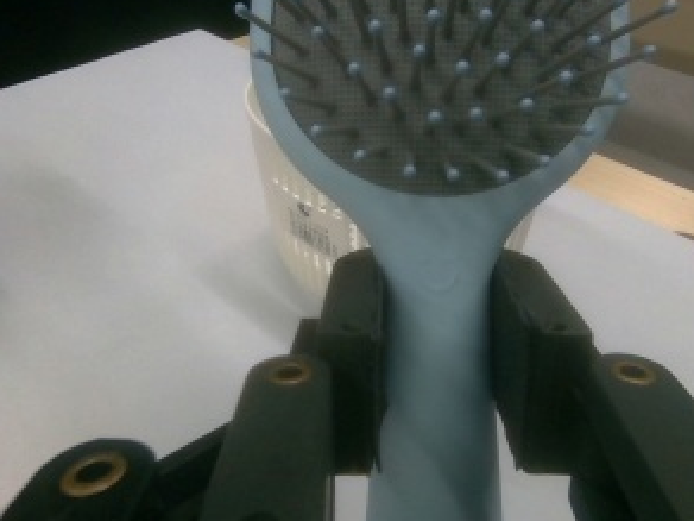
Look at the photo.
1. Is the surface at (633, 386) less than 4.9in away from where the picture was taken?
yes
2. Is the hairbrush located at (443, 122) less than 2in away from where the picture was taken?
no
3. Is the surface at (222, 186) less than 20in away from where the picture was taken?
yes
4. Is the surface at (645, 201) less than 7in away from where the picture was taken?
no
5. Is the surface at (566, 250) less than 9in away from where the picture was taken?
no
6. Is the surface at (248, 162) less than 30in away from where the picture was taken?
yes
